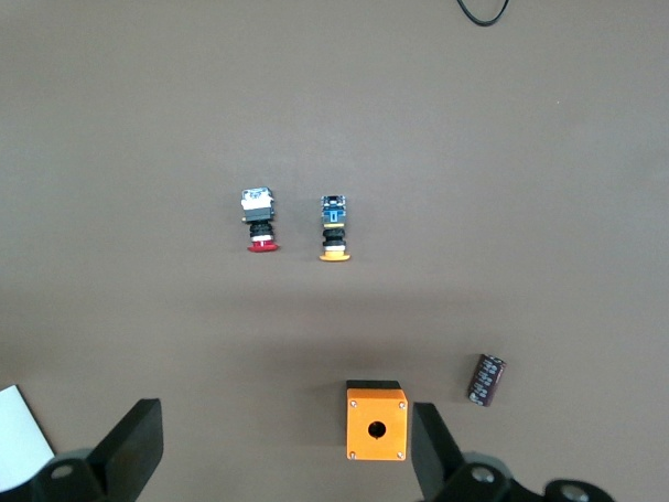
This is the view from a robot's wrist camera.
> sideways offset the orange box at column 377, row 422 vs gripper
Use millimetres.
right 86 millimeters
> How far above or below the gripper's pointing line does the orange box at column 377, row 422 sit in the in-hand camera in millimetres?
down 183 millimeters
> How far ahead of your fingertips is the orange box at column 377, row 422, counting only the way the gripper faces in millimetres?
340 millimeters
